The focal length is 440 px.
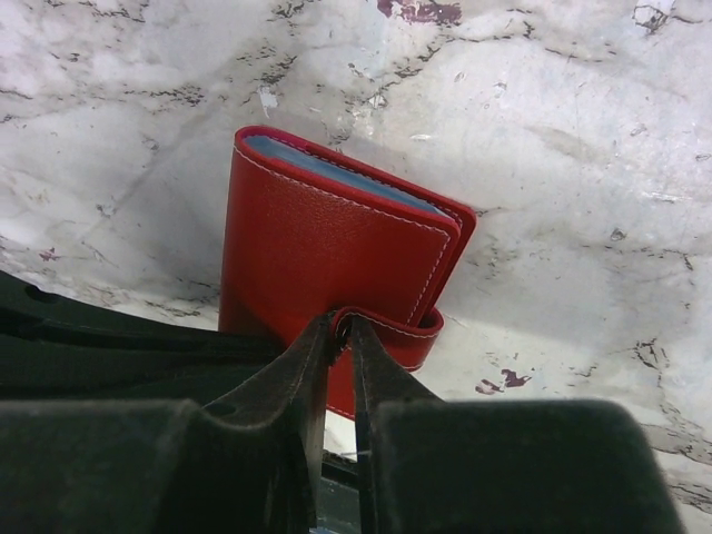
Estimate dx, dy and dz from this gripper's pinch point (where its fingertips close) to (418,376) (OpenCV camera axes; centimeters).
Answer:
(3.0, 2.5, 3.1)

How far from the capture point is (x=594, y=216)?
124 millimetres

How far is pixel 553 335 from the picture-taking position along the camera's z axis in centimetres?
15.0

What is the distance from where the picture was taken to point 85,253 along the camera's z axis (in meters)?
0.203

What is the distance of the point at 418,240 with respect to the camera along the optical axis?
12.4 centimetres

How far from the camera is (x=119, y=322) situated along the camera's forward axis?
0.135 metres

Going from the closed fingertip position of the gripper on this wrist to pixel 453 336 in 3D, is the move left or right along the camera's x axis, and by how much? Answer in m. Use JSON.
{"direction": "right", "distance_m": 0.041}

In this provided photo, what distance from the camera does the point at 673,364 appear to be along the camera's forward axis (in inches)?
5.59

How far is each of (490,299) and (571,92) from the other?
0.226ft

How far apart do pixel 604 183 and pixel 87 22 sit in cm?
16.5

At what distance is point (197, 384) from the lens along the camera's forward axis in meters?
0.138

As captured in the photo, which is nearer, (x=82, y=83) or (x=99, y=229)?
(x=82, y=83)

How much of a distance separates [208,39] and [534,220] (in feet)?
0.366

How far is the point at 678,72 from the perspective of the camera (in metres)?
0.100

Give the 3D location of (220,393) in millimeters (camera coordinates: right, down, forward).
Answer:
(-47, 41, 146)

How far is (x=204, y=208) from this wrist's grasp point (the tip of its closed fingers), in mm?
70

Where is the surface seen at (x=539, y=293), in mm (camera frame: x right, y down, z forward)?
(59, 8, 142)

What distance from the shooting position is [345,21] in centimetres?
11.5

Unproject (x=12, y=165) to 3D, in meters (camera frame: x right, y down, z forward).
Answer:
(-0.149, -0.045, 0.185)

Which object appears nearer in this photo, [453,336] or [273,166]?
[273,166]

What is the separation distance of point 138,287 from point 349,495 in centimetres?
16.6

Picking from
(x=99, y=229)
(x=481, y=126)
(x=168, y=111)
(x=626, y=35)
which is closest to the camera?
(x=626, y=35)

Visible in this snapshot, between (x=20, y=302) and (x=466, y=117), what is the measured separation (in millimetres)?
132

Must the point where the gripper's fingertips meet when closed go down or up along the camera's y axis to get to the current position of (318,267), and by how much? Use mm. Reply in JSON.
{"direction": "up", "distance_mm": 20}

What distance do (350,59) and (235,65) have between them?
0.037 metres

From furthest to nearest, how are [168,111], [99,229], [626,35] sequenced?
[99,229] > [168,111] > [626,35]
